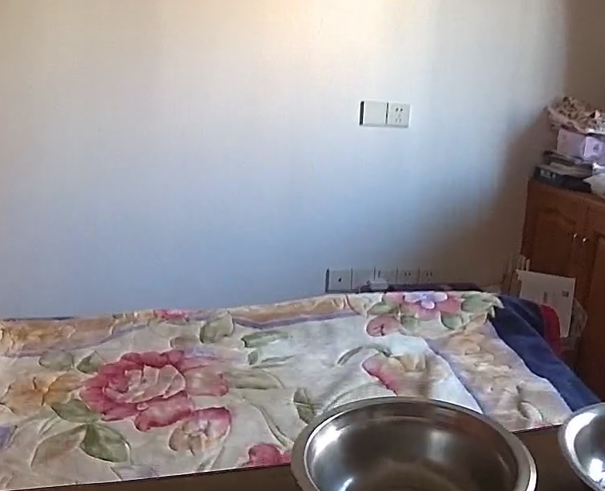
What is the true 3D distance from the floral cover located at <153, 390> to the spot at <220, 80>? 1.2 meters
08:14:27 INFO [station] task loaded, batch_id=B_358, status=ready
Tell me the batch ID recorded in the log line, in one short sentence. The batch ID is B_358.
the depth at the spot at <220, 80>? 1.9 meters
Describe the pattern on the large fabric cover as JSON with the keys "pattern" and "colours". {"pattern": "large flowers with leaves", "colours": ["pink", "green", "cream"]}
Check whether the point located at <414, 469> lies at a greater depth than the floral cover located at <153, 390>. no
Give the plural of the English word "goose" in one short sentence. The plural of "goose" is "geese".
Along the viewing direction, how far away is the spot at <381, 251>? 2.1 meters
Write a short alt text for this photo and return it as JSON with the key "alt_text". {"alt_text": "Shiny metal bowls in front of a flower-patterned cover, with a pale wall and a wooden cabinet behind"}
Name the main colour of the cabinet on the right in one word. Brown
